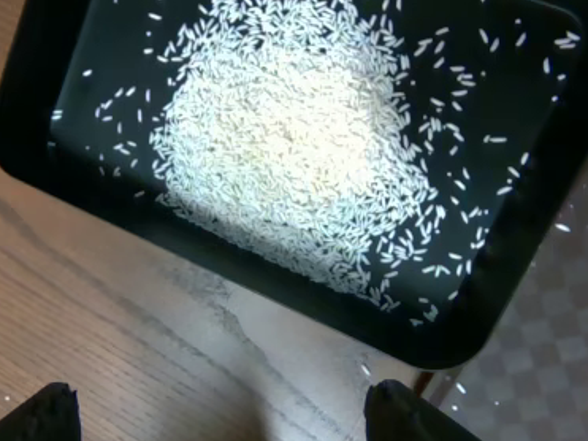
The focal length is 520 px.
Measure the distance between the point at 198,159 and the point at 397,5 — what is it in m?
0.127

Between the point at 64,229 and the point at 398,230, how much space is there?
0.197 m

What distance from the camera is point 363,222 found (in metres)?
0.278

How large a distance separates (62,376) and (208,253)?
137 mm

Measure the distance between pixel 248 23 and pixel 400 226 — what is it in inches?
5.25

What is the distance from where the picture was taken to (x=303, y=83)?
27.4cm

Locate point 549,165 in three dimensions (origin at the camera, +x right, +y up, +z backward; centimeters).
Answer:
(11.6, 2.5, -25.7)

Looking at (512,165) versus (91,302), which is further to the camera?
(91,302)

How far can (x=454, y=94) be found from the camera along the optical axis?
0.877ft

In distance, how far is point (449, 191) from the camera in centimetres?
27.2

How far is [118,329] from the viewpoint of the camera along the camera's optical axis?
30.5 cm

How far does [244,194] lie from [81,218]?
10.5 centimetres

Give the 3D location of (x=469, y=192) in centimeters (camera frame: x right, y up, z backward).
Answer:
(8.6, 1.4, -27.1)

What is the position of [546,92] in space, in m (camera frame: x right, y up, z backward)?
(0.117, 0.060, -0.263)

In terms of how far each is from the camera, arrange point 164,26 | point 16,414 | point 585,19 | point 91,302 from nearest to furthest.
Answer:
point 16,414 < point 585,19 < point 164,26 < point 91,302

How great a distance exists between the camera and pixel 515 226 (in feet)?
0.858

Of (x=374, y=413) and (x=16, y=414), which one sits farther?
(x=374, y=413)

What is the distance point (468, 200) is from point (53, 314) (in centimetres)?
25.1

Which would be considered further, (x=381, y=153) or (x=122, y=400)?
(x=122, y=400)

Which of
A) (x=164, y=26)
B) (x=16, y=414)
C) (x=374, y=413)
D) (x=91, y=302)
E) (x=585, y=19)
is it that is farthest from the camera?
(x=91, y=302)

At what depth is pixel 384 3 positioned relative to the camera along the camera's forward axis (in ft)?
0.875

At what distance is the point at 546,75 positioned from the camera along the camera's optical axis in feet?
0.861

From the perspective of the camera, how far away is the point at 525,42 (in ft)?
0.859
